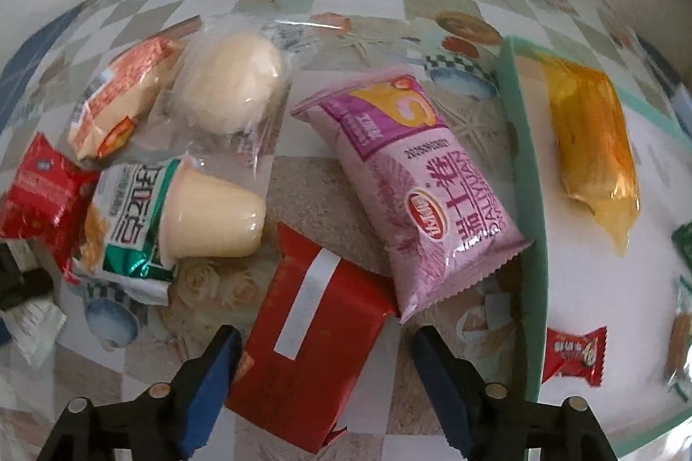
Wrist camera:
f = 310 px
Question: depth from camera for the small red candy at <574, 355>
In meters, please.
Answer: About 0.097 m

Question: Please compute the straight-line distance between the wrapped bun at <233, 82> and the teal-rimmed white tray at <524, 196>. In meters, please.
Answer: About 0.143 m

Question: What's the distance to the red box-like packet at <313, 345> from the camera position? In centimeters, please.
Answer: About 9.8 cm

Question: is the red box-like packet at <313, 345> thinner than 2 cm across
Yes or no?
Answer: No

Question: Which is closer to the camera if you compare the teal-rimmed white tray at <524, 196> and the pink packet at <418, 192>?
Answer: The pink packet

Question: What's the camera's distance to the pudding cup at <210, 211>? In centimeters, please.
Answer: About 10.6 cm

